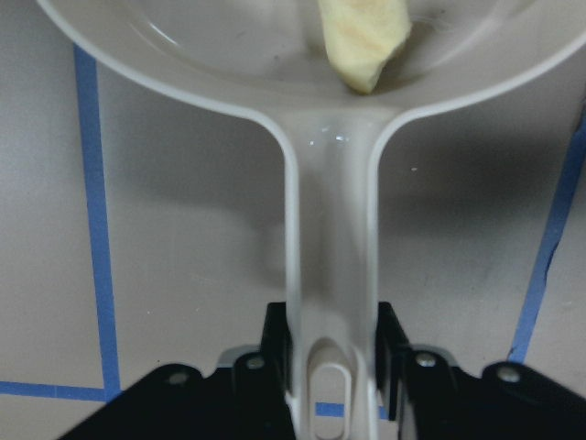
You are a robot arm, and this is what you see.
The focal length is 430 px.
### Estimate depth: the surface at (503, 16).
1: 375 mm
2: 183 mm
2

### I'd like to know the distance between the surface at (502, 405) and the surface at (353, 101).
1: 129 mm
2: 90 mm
1

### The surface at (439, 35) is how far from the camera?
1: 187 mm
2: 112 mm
1

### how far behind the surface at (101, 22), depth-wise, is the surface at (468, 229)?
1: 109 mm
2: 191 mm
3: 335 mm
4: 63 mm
4

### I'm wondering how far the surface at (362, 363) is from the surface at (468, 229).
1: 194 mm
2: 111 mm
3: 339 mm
2

